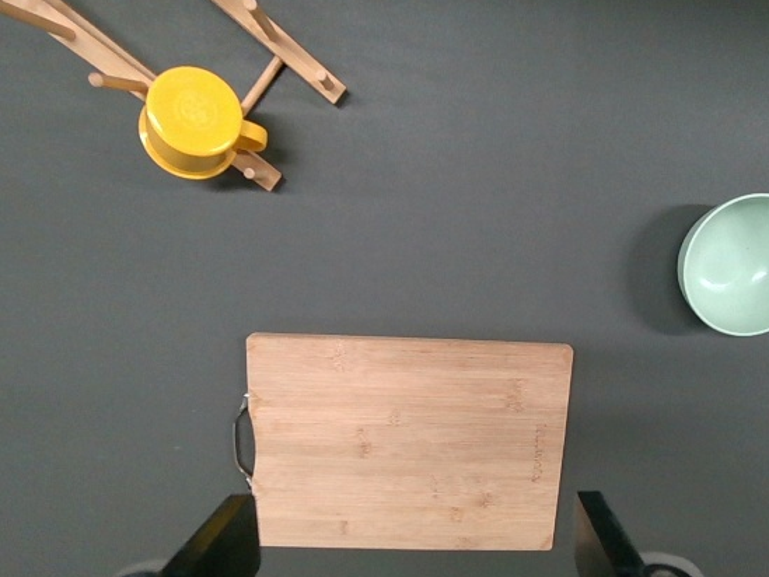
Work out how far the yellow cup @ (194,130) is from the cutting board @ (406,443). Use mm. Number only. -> 350
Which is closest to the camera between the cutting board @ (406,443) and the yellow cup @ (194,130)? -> yellow cup
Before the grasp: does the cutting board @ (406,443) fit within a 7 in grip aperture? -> No
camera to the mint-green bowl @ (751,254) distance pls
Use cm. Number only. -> 54.5
